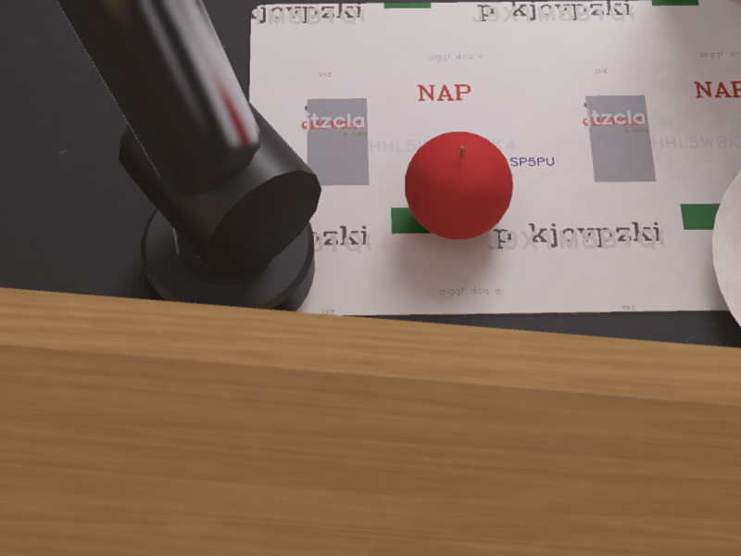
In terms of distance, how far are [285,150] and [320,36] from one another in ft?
0.847

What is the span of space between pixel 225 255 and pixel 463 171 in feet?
0.604

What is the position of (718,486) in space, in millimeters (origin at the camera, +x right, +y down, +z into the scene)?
(114, 68, 564)

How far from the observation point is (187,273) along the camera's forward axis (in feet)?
3.796

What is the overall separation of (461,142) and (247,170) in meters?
0.188

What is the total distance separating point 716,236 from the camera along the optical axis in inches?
46.91

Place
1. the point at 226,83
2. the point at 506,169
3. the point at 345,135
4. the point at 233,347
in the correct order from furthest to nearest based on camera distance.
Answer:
the point at 345,135, the point at 506,169, the point at 226,83, the point at 233,347

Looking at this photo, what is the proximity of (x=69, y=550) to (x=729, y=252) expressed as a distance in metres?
0.653

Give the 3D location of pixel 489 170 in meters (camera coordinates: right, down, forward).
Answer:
(0.081, -0.073, 1.168)

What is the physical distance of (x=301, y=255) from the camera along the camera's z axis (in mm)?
1166

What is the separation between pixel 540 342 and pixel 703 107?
79.1 cm

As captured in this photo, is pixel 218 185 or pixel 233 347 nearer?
pixel 233 347

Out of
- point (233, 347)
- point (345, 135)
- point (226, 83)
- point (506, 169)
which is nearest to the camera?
point (233, 347)

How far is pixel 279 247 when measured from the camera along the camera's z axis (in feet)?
3.665

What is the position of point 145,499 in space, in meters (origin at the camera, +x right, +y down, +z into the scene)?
(-0.080, 0.079, 0.613)

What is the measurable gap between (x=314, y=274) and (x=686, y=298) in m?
0.258

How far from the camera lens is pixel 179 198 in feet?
3.495

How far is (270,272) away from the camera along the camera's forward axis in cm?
115.8

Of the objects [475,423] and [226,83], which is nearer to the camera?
[475,423]

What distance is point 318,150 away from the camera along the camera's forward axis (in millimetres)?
1255

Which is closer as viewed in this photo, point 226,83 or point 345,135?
point 226,83

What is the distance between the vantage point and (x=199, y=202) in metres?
1.055

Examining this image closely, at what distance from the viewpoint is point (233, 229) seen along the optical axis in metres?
1.063
